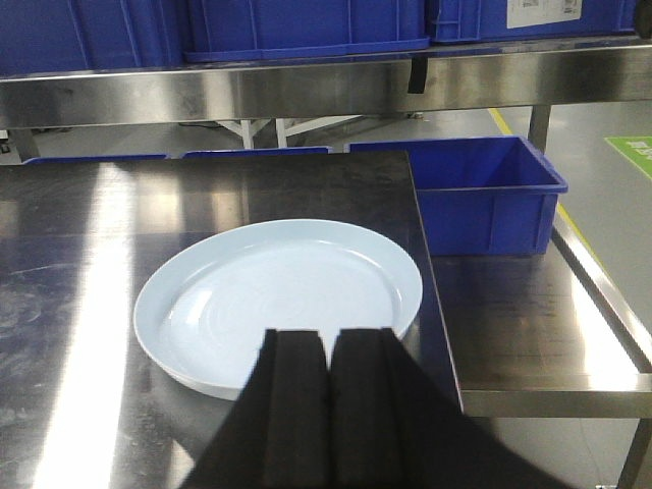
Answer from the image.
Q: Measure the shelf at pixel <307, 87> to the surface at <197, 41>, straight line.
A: The distance is about 26.4 centimeters.
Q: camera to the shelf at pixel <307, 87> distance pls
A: The depth is 57.9 centimeters.
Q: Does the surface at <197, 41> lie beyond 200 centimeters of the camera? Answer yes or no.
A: no
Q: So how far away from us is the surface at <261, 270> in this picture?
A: 37.8 centimeters.
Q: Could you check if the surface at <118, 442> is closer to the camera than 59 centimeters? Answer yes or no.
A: yes
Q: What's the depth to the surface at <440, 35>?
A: Its depth is about 75.0 centimeters.
